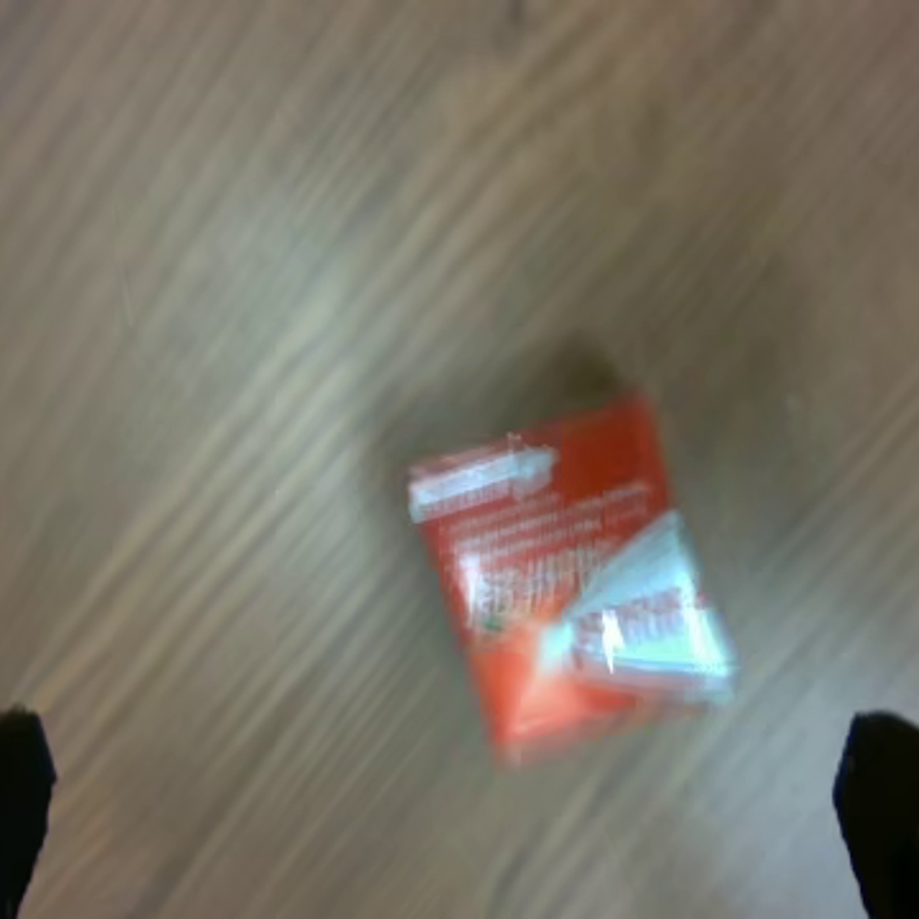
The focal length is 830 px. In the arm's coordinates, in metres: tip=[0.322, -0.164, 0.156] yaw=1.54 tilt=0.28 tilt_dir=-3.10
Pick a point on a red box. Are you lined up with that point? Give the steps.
Red box: pixel (567, 575)
Going straight down, the gripper lands at: (443, 510)
Gap right in the picture ~ 0.035 m
Gap up in the picture ~ -0.017 m
Picture right, in the arm's axes = (cos(yaw), sin(yaw)) = (cos(1.54), sin(1.54)) = (0.031, 1.000)
Picture up, in the arm's axes = (-sin(yaw), cos(yaw)) = (-1.000, 0.031)
Move = gap right * picture right + gap up * picture up = 0.035 * (0.031, 1.000) + (-0.017) * (-1.000, 0.031) = (0.018, 0.034) m
Target = tip + move = (0.322, -0.164) + (0.018, 0.034) = (0.340, -0.130) m
Length of the move = sqrt(0.018**2 + 0.034**2) = 0.038 m
Lined up (within 0.02 m)? 0.038 >= 0.02, so no
